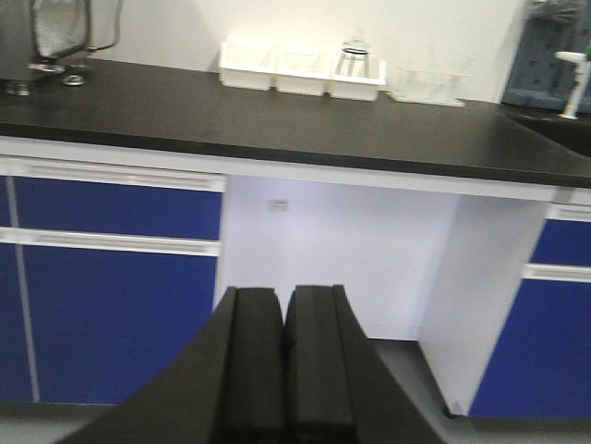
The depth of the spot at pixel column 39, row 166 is 851 mm.
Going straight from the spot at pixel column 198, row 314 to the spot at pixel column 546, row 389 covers 898 mm.
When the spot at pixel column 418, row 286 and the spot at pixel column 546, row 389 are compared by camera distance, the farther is the spot at pixel column 418, row 286.
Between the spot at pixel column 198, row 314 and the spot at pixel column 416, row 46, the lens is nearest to the spot at pixel column 198, row 314.
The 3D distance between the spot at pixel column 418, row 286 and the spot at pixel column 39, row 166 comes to 1119 mm.
